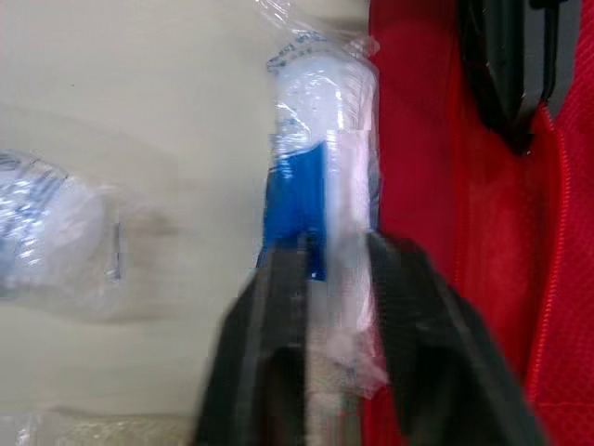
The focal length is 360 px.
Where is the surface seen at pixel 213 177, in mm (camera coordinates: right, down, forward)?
(-27, -14, 118)

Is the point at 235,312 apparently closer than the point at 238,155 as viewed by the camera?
Yes

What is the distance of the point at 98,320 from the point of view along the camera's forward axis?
105mm

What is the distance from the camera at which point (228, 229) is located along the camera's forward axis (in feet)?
0.379

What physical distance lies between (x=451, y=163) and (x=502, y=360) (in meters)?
0.075

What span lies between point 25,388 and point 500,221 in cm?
14.3

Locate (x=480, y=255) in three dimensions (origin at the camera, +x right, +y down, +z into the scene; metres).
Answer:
(0.055, 0.010, 0.111)

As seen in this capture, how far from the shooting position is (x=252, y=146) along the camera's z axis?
123 mm

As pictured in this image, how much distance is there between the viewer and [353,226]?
0.333ft

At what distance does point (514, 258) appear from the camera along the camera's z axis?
0.108m

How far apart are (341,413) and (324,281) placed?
43 millimetres

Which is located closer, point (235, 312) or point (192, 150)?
point (235, 312)

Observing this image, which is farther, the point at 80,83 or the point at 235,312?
the point at 80,83

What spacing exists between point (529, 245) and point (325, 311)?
65mm

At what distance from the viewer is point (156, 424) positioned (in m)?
0.103

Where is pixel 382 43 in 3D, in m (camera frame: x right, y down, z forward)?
(0.031, -0.066, 0.135)

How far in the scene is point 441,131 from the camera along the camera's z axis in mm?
125

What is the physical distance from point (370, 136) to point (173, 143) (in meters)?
0.062

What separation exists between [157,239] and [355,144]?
6.5 centimetres

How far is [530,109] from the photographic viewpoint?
0.111 metres

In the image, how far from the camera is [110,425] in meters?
0.100
